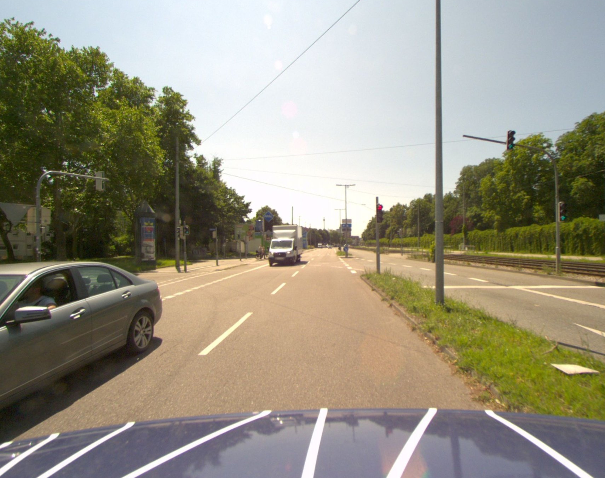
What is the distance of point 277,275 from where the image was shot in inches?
712

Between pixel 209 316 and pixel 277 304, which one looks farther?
pixel 277 304

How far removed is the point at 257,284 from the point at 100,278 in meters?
9.92

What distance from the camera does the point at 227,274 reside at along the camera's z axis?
66.7ft

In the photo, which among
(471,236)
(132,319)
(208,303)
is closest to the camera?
(132,319)

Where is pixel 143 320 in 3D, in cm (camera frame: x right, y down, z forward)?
(-251, 130, 529)

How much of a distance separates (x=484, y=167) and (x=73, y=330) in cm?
6067

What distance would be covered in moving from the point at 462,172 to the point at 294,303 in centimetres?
6246

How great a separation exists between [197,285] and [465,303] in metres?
11.3

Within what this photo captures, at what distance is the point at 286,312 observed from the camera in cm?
803

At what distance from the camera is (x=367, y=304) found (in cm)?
879

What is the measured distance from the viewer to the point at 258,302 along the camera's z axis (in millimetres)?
9688

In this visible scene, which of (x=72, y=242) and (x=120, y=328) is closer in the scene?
(x=120, y=328)

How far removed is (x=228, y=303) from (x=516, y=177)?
42.9 metres

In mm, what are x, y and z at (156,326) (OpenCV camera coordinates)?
(-2418, 1464, 5542)

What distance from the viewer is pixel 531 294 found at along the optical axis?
9.65 meters

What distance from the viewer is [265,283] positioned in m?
14.4

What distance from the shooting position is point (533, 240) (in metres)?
33.0

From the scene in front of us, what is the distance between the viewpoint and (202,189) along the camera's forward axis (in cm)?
4964

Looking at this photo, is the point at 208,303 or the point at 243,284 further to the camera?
the point at 243,284

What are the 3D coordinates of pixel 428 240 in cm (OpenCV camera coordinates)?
(2725, 27, 6766)

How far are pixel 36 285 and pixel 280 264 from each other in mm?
25501

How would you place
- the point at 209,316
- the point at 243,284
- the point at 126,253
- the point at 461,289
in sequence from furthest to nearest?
the point at 126,253, the point at 243,284, the point at 461,289, the point at 209,316
